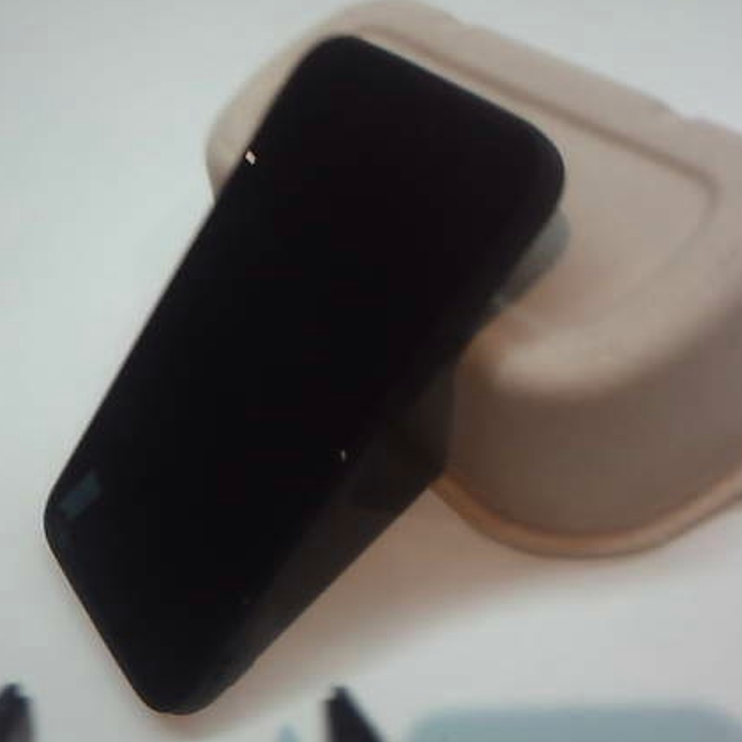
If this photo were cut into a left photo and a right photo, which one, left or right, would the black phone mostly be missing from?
Right
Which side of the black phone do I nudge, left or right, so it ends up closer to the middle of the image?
Left
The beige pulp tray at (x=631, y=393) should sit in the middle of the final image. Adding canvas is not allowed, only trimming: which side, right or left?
Left
